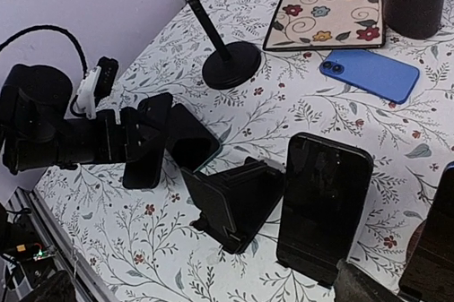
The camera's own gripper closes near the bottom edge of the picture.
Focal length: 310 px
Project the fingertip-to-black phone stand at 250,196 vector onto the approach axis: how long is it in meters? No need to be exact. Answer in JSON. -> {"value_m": 0.22}
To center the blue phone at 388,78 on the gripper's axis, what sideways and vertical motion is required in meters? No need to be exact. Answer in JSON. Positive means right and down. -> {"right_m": 0.26, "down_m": 0.00}
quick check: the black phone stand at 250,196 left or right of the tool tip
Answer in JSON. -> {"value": "right"}
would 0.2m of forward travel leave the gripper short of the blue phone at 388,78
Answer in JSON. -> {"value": true}
